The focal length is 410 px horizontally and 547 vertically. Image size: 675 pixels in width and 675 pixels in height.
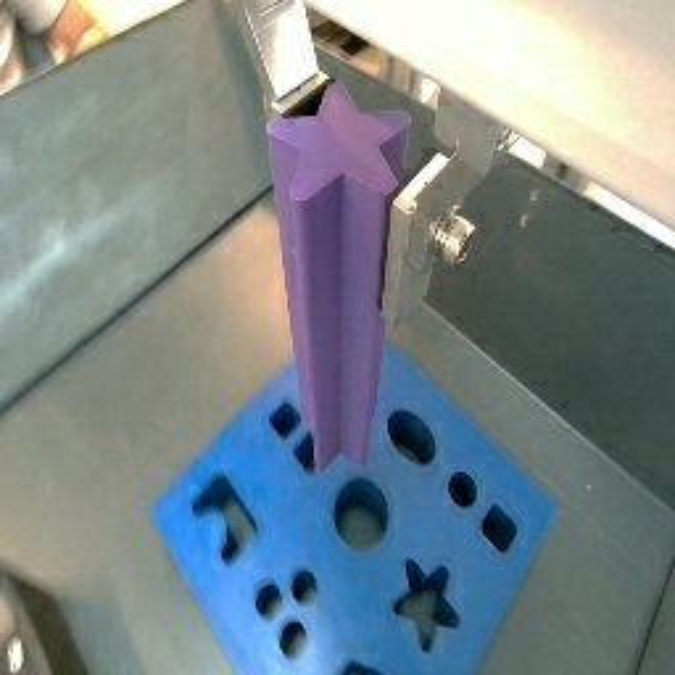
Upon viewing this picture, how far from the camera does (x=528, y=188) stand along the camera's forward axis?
0.338 metres

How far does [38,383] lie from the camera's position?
17.33 inches

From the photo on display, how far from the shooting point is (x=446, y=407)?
36.0cm

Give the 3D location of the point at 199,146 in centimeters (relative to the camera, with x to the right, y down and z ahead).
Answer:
(-16.7, -18.3, 52.2)

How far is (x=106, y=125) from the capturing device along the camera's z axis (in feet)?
1.527

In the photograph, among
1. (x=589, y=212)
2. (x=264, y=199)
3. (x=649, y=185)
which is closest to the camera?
(x=649, y=185)

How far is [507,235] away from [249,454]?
271 mm

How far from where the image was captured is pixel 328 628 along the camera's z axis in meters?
0.282

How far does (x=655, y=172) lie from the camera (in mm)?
61

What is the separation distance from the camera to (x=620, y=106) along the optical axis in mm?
61

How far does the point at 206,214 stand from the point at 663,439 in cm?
51.3

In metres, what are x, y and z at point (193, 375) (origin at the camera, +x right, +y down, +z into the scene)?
(-0.146, 0.031, 0.441)

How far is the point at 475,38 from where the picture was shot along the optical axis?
72mm

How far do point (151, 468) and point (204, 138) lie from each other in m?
0.315

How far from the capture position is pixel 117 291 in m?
0.478

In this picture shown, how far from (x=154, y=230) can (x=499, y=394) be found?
0.420 meters

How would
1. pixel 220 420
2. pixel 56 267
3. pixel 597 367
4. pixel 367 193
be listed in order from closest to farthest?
pixel 367 193, pixel 597 367, pixel 220 420, pixel 56 267

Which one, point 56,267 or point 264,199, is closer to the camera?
point 56,267

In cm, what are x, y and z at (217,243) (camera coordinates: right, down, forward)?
(-14.5, -9.1, 53.2)

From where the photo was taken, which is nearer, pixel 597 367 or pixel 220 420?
pixel 597 367

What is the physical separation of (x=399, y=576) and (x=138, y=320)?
358 millimetres

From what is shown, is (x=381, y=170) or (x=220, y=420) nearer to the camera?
(x=381, y=170)
